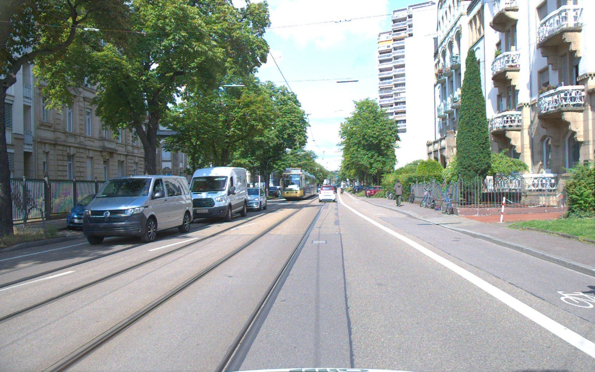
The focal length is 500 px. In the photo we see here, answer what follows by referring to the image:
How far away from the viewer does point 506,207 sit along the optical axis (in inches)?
870

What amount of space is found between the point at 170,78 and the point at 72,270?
1605 centimetres

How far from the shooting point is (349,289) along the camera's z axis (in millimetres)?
7291

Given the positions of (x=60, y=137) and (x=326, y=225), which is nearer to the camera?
(x=326, y=225)

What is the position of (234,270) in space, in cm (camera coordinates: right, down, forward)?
(-124, 153, 912)

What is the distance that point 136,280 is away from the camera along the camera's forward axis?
27.3 feet

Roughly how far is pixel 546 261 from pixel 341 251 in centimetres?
428

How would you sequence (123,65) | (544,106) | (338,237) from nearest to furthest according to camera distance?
1. (338,237)
2. (123,65)
3. (544,106)

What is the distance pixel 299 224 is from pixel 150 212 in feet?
22.0

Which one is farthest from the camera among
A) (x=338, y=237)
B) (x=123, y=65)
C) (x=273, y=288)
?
(x=123, y=65)

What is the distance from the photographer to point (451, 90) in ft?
160

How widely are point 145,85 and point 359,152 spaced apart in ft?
163

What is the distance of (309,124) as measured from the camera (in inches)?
3103

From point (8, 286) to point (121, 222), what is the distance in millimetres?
5745

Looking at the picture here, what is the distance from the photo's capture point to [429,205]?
1128 inches

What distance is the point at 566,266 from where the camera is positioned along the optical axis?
9.67m

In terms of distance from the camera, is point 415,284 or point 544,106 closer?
point 415,284

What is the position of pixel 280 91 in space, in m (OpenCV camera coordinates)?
(-3.26, -13.19, 75.60)

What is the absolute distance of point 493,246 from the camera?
12.4 metres

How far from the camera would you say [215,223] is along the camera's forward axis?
21730mm

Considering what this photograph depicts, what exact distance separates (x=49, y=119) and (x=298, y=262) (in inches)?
1264

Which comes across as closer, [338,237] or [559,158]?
[338,237]

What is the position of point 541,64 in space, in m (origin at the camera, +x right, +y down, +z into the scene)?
(13.49, -6.40, 28.21)
